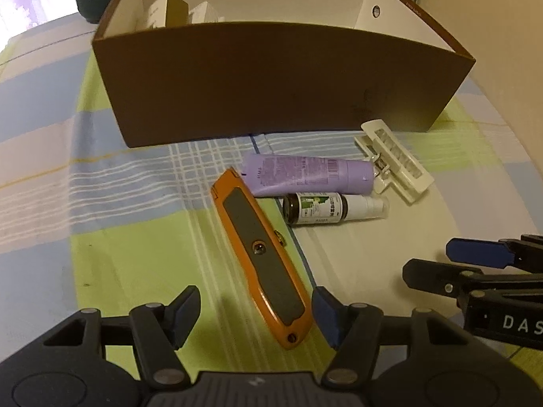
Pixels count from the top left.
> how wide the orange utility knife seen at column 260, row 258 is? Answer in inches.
Approximately 1.2 inches
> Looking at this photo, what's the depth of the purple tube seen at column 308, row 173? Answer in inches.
Approximately 9.2 inches
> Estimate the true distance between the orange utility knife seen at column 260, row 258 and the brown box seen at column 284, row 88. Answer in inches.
Approximately 5.4 inches
